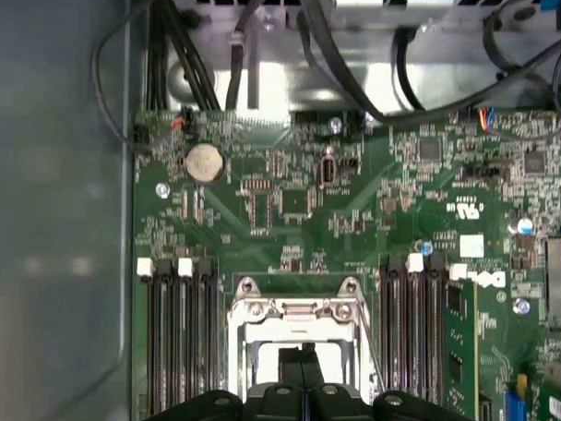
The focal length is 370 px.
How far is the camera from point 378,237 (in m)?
0.20

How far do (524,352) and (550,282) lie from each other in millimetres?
40

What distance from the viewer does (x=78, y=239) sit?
0.495 ft

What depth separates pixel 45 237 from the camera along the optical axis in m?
0.13

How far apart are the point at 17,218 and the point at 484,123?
0.20 meters

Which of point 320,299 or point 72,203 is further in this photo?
point 320,299

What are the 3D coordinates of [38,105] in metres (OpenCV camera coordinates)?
(-0.084, -0.036, 0.125)

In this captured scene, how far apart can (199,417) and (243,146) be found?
0.459 ft

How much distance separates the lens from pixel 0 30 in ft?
0.36

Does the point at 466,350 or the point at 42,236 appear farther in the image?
the point at 466,350

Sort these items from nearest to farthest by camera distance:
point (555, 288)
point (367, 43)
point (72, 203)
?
point (72, 203) < point (555, 288) < point (367, 43)

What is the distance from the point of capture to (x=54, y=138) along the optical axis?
0.14m

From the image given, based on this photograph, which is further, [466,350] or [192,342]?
[192,342]

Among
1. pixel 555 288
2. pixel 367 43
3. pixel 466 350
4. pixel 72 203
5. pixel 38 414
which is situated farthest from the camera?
pixel 367 43

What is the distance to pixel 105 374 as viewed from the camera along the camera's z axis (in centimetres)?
17.3

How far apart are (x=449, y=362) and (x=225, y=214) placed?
0.14 meters

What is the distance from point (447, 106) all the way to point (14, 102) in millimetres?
192

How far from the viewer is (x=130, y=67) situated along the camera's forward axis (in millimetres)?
199

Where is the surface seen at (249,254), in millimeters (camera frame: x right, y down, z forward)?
(-17, 24, 198)

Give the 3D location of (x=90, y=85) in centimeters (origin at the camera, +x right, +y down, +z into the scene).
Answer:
(-8.4, -5.5, 16.0)

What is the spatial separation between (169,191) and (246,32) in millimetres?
106

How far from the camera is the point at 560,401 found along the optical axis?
0.16 metres

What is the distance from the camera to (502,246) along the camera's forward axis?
19.9 cm
